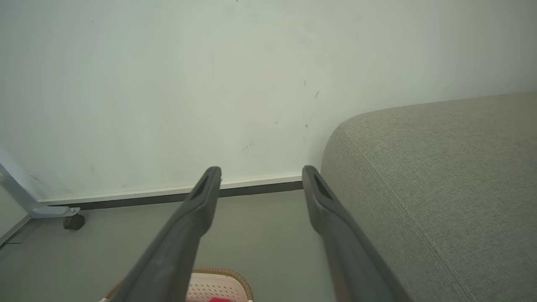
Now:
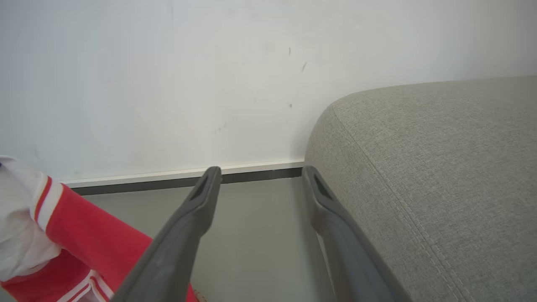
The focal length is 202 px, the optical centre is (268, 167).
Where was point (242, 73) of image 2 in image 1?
[266, 102]
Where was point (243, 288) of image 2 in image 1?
[270, 282]
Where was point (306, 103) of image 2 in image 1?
[319, 124]
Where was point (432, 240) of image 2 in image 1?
[413, 215]
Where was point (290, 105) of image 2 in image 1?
[306, 125]
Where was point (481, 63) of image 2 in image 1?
[472, 84]
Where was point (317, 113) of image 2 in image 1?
[329, 131]
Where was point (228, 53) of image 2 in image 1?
[256, 86]
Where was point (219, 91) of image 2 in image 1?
[247, 116]
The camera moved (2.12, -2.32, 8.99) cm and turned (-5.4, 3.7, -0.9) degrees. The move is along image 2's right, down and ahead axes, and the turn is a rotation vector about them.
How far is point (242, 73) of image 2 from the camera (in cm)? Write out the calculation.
Same point in image 1: (266, 102)
Lens distortion: small
With the camera's turn undone = (266, 102) rotated by (5.4, -3.7, 0.9) degrees = (254, 80)
Disparity in x = 254 - 242 = 12 px
Pixels from centre = 254 - 268 = -14 px
Depth = (focal length × move right - pixels from centre × move ahead) / disparity = (202 × 2.12 - (-14) × 8.99) / 12 = (428.24 - (-125.86)) / 12 = 554.1 / 12 = 46.2 cm
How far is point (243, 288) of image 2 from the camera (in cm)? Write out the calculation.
Same point in image 1: (270, 282)
Lens distortion: small
With the camera's turn undone = (270, 282) rotated by (5.4, -3.7, 0.9) degrees = (256, 258)
Disparity in y = 258 - 288 = -30 px
Pixels from centre = 258 - 167 = 91 px
Depth = (focal length × move down - pixels from centre × move ahead) / disparity = (202 × (-2.32) - 91 × 8.99) / (-30) = (-468.64 - 818.09) / (-30) = -1286.73 / (-30) = 42.9 cm
